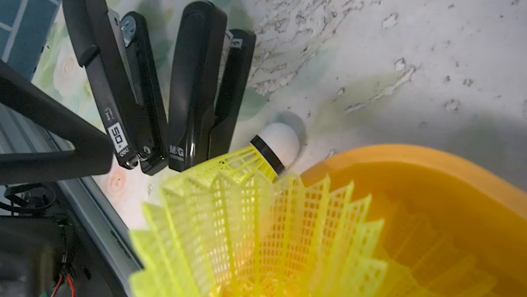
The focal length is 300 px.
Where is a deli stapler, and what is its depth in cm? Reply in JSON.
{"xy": [111, 43], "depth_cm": 24.4}
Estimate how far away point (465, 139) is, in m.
0.14
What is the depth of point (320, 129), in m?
0.18
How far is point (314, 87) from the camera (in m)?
0.19
